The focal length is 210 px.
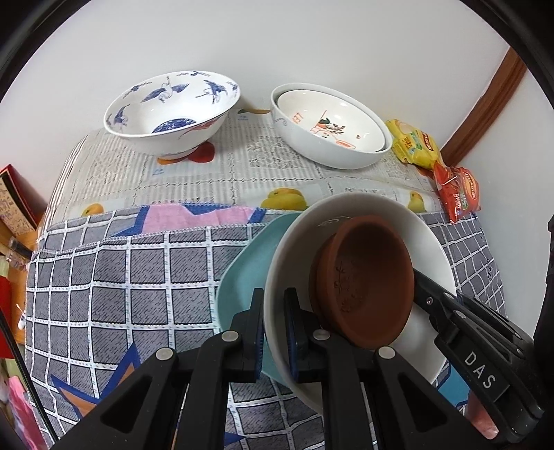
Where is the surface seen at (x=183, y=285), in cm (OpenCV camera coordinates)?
(-8.5, 4.2, 18.6)

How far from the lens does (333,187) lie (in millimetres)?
267

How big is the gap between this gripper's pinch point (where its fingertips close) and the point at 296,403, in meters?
0.113

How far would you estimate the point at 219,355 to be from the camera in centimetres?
6.4

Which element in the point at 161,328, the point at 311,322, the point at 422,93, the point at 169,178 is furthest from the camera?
the point at 422,93

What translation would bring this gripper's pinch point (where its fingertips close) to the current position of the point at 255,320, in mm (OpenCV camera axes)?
(-7, -2, -47)

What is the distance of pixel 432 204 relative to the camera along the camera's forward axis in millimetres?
322

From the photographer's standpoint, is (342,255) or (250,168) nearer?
(342,255)

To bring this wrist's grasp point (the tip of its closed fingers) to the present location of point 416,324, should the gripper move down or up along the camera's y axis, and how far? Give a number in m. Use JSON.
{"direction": "down", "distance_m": 0.023}

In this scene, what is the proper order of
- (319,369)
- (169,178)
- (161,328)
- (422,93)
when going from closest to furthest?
(319,369) → (161,328) → (169,178) → (422,93)

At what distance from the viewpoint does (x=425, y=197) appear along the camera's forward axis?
322 mm

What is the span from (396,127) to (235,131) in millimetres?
330

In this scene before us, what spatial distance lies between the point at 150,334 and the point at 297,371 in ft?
0.518

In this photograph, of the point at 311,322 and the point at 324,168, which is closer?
the point at 311,322

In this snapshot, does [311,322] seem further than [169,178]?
No

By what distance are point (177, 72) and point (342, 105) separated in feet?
0.957

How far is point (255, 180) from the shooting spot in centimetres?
26.0

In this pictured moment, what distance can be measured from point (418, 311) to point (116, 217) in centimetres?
29.8

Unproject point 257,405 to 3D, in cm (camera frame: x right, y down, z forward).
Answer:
(-1.4, 13.8, 14.0)

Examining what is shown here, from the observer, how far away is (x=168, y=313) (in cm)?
17.3

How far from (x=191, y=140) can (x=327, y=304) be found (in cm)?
21.5

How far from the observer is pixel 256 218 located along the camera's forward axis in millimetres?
223

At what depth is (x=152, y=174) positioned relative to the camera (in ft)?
0.775

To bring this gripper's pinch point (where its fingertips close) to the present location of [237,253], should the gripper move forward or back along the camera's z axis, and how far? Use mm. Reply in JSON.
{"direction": "forward", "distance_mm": 77}

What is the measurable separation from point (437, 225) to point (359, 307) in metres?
0.306

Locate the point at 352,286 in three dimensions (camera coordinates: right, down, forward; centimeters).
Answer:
(4.7, 2.8, 12.1)

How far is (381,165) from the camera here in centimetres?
33.8
